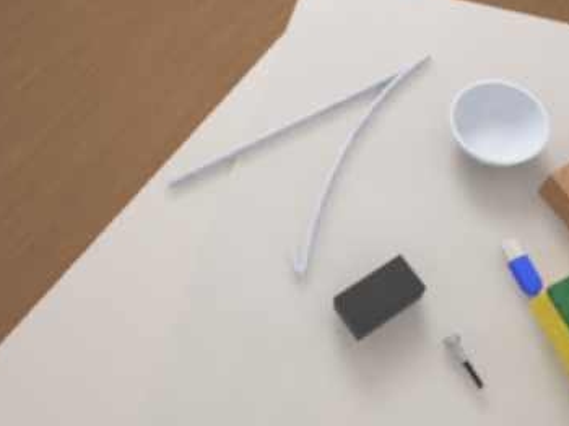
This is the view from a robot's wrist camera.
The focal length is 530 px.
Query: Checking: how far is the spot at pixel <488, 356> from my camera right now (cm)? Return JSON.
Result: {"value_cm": 34.8}
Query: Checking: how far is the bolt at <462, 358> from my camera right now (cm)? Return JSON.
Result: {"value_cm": 34.1}
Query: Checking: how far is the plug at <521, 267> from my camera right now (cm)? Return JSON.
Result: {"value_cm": 36.2}
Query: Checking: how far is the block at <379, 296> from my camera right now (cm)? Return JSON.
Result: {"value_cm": 34.9}
